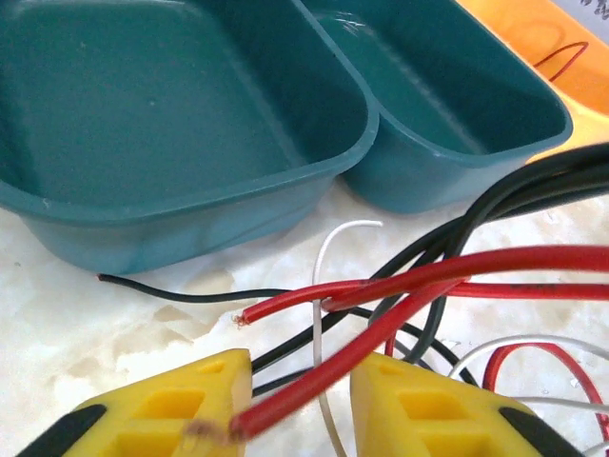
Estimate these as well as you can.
- How far above or below the gripper's pointing line is the teal bin located at (174, 130) in the wrist camera image? (in millimetres) No need to be exact.
- 29 mm up
- Which side would I find the teal bin located at (174, 130) on relative to my fingers, left or right?
- left
- Along the gripper's pointing direction, how far is the fingertip plane from the teal bin located at (174, 130)? (in millimetres) No need to be exact.
- ~151 mm
